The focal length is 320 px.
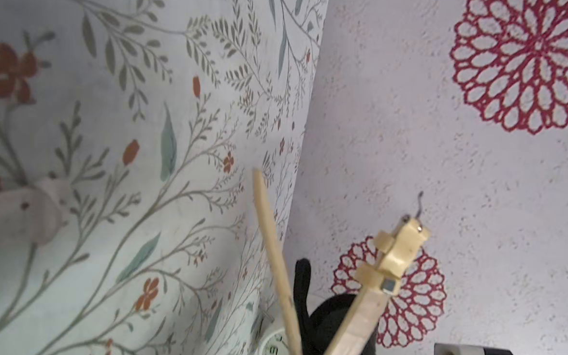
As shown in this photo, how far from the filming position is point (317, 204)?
0.562m

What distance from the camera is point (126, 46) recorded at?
0.108 metres

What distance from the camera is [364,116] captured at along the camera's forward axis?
53.1 centimetres

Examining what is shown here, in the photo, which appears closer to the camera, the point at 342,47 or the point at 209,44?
the point at 209,44

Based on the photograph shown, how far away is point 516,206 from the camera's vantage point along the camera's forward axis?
47.5 centimetres

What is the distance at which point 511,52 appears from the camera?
46.6 centimetres

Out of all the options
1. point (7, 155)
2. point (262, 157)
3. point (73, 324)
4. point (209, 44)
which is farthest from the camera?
point (262, 157)

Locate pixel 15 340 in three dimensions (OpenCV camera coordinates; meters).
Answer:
(-0.072, 0.042, 0.091)

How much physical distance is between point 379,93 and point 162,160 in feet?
1.488

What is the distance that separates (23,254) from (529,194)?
0.581 metres

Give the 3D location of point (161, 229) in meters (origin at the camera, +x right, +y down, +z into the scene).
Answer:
(-0.054, 0.022, 0.147)

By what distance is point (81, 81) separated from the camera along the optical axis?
0.311 feet

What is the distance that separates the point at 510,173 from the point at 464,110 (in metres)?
0.115

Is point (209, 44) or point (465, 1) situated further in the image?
point (465, 1)

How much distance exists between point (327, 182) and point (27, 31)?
49.6 centimetres

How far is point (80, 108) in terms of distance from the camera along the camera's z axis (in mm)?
96

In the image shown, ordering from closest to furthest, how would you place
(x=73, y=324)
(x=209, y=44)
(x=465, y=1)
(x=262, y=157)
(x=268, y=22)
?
(x=73, y=324) → (x=209, y=44) → (x=268, y=22) → (x=262, y=157) → (x=465, y=1)

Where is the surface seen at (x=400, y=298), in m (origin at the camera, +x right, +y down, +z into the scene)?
(0.200, 0.195, 0.539)

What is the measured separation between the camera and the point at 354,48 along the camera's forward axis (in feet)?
1.708

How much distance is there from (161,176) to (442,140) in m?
0.482

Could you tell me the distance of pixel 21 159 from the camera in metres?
0.083

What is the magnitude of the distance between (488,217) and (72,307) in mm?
546

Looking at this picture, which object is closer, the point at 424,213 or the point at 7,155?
the point at 7,155
